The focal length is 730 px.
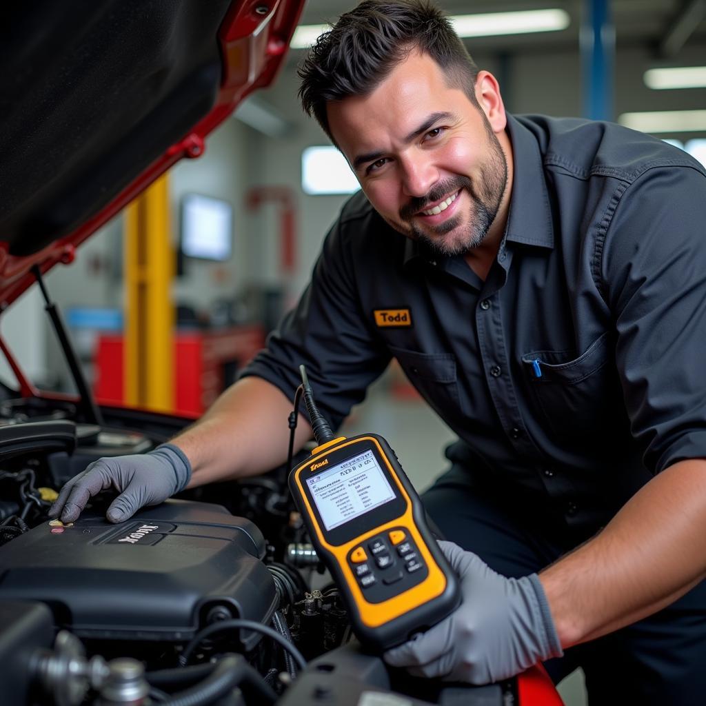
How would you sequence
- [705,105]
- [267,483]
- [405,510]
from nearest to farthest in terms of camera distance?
[405,510] → [267,483] → [705,105]

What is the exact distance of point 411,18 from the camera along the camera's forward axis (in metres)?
1.12

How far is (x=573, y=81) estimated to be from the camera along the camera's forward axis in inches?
321

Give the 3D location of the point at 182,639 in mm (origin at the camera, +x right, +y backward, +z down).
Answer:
(-157, -671, 264)

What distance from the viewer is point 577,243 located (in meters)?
1.09

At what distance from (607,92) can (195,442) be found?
12.3ft

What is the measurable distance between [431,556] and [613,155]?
27.5 inches

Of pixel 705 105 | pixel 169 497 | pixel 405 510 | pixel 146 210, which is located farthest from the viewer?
pixel 705 105

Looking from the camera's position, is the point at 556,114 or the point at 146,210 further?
the point at 556,114

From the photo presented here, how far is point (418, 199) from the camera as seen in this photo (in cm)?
109

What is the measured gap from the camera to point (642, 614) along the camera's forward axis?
82 centimetres

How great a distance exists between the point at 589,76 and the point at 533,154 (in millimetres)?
3271

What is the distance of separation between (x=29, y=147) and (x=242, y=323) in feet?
20.5

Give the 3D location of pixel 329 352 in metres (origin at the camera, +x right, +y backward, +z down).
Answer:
(-0.05, -1.40, 0.00)

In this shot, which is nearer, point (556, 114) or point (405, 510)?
point (405, 510)

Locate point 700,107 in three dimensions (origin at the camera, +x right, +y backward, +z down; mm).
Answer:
(3865, -8102, -2729)

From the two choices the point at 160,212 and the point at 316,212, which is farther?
the point at 316,212

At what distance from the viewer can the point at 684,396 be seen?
2.89 ft

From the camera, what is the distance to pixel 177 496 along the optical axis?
4.02ft

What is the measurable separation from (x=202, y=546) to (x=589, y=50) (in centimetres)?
420

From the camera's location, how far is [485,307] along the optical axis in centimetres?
117

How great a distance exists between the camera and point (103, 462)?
0.99 m

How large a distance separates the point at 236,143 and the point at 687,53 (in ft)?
17.4
